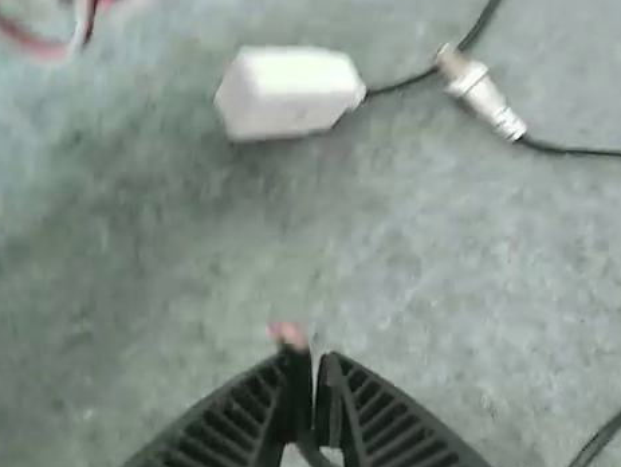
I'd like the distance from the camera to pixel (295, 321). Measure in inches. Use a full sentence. The distance from the camera to pixel (295, 321) is 9.0 inches.
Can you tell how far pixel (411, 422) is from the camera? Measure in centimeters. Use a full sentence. The distance between the lens and pixel (411, 422) is 10.3 centimeters.
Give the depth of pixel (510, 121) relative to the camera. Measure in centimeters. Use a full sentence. The estimated depth of pixel (510, 121) from the camera is 26.9 centimeters.
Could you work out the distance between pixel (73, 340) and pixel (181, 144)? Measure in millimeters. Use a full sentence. From pixel (73, 340) to pixel (181, 144) it is 83 millimeters.
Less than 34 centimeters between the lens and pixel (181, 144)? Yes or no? yes
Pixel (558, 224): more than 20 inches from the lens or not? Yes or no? no
